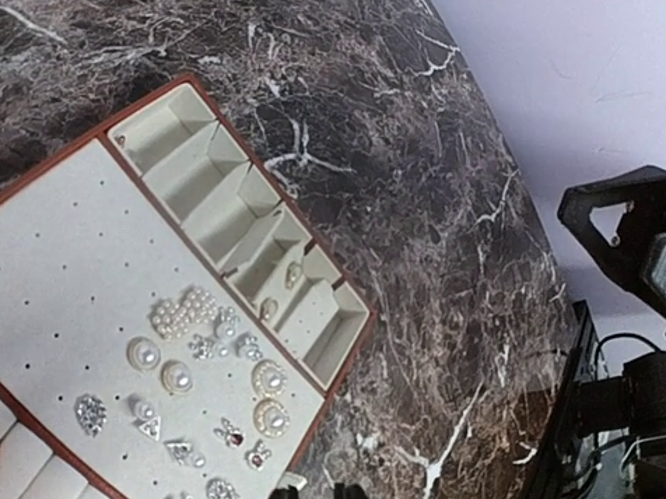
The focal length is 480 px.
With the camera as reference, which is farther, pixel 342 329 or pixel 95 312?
pixel 342 329

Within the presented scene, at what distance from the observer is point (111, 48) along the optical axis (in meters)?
0.20

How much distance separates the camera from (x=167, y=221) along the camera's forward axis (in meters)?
0.18

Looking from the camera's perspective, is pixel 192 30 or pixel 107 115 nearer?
pixel 107 115

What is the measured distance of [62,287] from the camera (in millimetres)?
141

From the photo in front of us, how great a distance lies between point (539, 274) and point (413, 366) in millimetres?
301

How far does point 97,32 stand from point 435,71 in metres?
0.37

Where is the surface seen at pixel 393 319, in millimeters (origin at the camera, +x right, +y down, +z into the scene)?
(39, 44, 301)

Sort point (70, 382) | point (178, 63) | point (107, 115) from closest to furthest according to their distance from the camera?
point (70, 382), point (107, 115), point (178, 63)

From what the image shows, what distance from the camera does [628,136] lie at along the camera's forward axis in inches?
21.82

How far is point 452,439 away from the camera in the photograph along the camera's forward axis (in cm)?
31.3

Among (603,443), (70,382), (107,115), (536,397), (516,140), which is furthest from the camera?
(516,140)

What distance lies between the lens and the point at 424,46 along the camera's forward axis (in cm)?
49.0

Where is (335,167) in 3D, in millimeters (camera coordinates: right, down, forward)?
(1, -53, 304)

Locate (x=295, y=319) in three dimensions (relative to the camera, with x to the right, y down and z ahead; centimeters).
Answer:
(-1.8, 3.4, 23.2)

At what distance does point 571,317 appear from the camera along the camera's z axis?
0.59m

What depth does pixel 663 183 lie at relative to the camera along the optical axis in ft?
0.66

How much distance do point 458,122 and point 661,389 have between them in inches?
13.99

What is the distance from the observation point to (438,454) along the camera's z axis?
296 mm

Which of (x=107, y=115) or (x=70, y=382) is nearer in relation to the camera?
(x=70, y=382)

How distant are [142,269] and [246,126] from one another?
122 millimetres

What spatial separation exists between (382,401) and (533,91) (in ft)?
1.72

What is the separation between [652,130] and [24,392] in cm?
69.5
